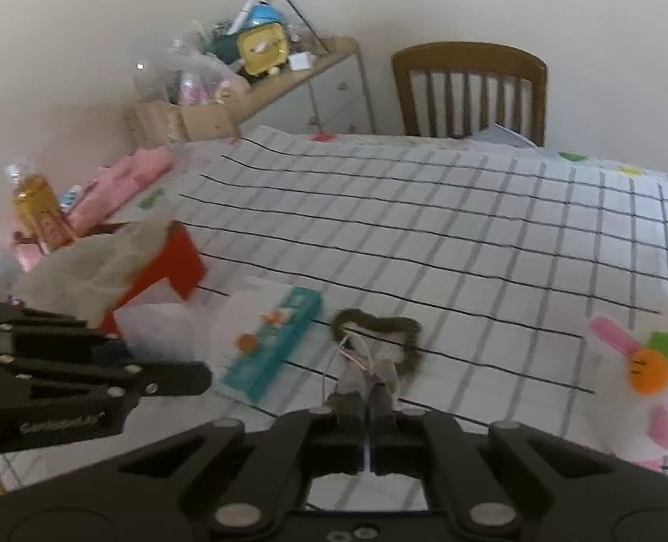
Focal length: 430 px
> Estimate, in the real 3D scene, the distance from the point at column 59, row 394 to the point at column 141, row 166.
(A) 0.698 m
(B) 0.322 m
A
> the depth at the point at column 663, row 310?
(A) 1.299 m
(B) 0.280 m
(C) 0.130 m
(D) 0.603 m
B
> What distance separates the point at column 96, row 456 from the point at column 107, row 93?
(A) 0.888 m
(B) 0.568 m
A
